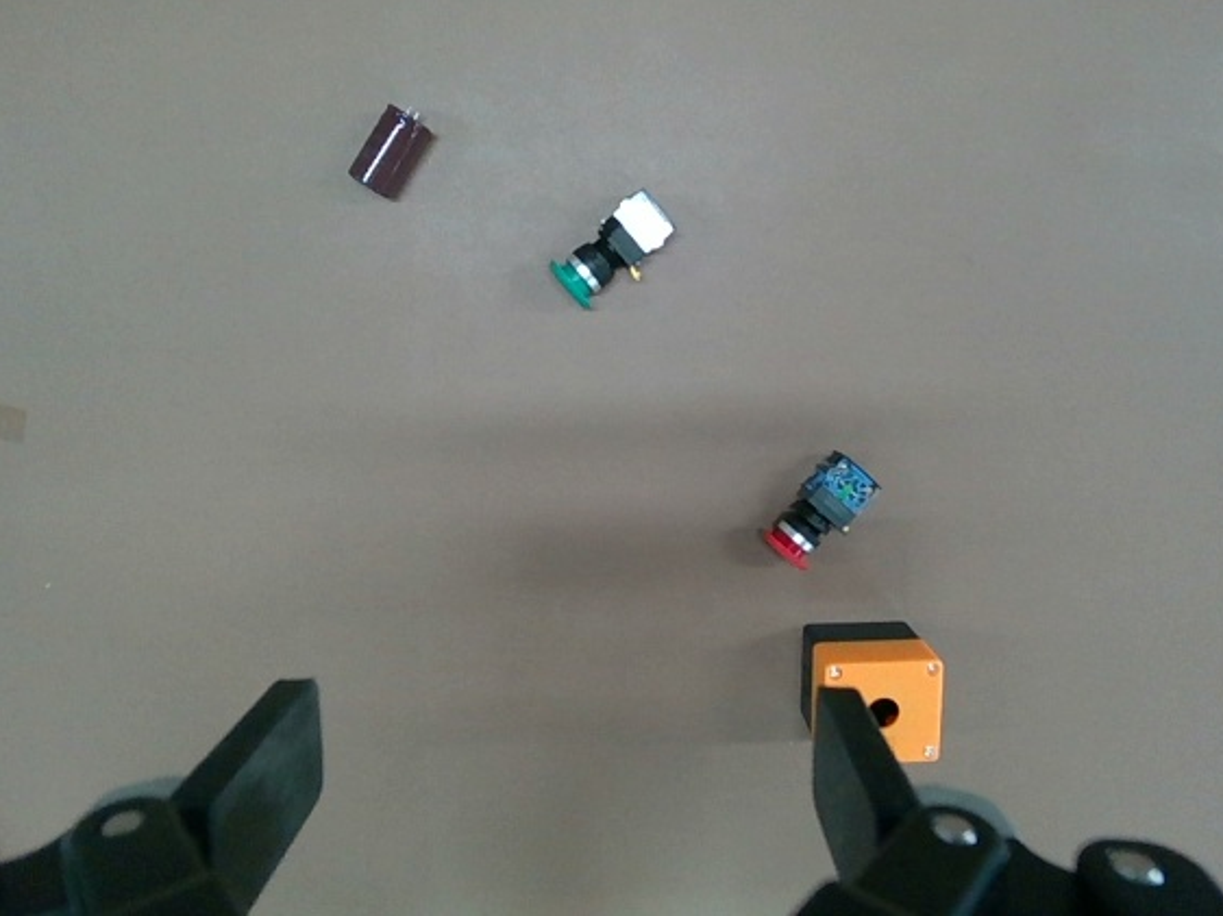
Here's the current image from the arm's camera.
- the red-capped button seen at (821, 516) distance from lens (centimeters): 56.4
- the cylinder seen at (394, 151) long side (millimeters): 53
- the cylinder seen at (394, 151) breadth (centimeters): 3.2
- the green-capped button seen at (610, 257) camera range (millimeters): 536
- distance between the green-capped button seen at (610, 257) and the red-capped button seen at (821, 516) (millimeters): 221
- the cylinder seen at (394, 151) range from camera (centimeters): 51.6
